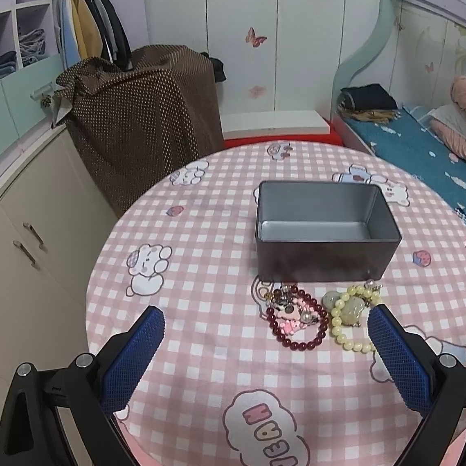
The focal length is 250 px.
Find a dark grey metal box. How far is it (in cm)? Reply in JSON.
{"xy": [320, 231], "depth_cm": 32.5}
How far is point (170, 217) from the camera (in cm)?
35.1
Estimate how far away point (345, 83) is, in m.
1.352
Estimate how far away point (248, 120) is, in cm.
139.2
